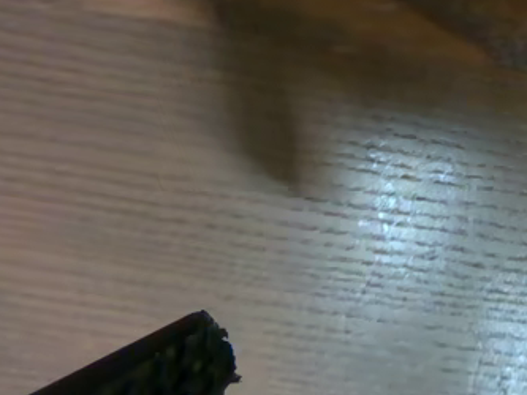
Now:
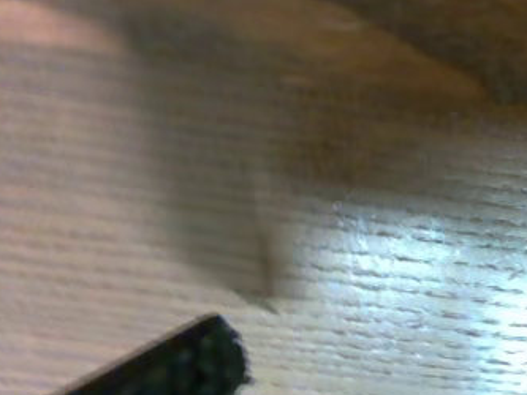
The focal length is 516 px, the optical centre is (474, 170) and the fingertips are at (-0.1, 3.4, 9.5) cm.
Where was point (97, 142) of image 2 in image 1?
[183, 98]
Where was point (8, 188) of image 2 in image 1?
[107, 135]
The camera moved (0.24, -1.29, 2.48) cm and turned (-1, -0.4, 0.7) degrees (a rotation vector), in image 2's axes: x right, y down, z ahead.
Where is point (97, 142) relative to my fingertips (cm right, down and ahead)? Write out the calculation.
Same point in image 1: (183, 98)
Lens distortion: small
Without the rotation = (183, 98) rotated by (1, 0.4, -0.7) degrees = (186, 93)
Parallax in x = 186 - 97 = 89 px
Pixels from centre = 186 - 474 = -288 px
Depth = (focal length * move right - pixels from centre * move ahead) / parallax = (516 * 0.24 - (-288) * 2.48) / 89 = (123.84 - (-714.24)) / 89 = 838.08 / 89 = 9.4 cm
Right of the camera = (x - centre x) * depth / focal length = (97 - 474) * 9.4 / 516 = -6.9 cm
Down from the camera = (y - centre y) * depth / focal length = (142 - 170) * 9.4 / 516 = -0.5 cm
Offset = (right, down, depth) - fingertips = (-6.9, -0.5, 9.4) - (-0.1, 3.4, 9.5) = (-6.8, -3.9, -0.1) cm
If I closed now, would that point be between the fingertips? no
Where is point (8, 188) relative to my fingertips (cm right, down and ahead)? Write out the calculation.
Same point in image 1: (107, 135)
Lens distortion: small
Without the rotation = (107, 135) rotated by (1, 0.4, -0.7) degrees = (111, 131)
Parallax in x = 111 - 8 = 103 px
Pixels from centre = 111 - 474 = -363 px
Depth = (focal length * move right - pixels from centre * move ahead) / parallax = (516 * 0.24 - (-363) * 2.48) / 103 = (123.84 - (-900.24)) / 103 = 1024.08 / 103 = 9.9 cm
Right of the camera: about -9.1 cm
Down from the camera: about 0.4 cm
Offset = (right, down, depth) - fingertips = (-9.1, 0.4, 9.9) - (-0.1, 3.4, 9.5) = (-9.0, -3.0, 0.4) cm
If I closed now, would that point be between the fingertips? no
